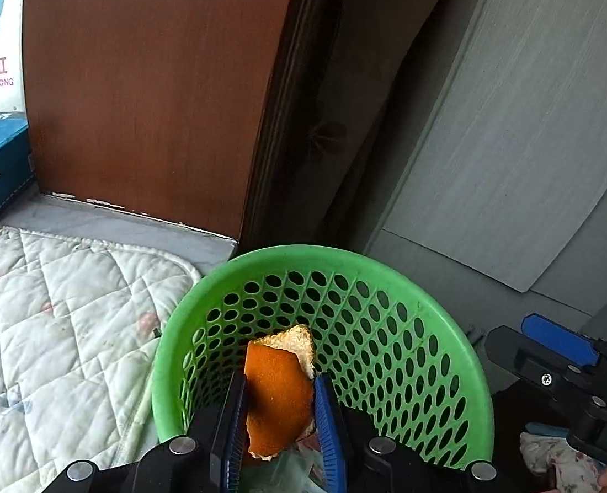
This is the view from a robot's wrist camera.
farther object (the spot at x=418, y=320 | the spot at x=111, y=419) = the spot at x=418, y=320
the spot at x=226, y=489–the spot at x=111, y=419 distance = 19.4 centimeters
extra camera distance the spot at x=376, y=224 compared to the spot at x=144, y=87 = 34.2 centimeters
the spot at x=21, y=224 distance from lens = 31.5 centimeters
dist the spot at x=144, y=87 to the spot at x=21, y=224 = 23.4 centimeters
